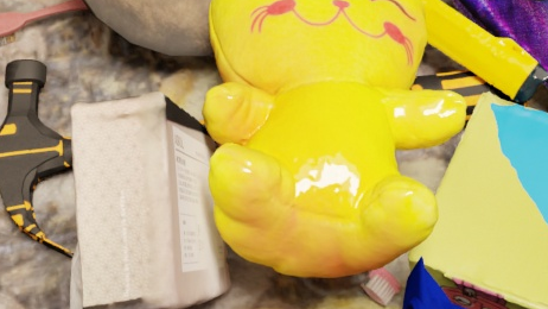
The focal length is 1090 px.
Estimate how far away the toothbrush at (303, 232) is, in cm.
61.3
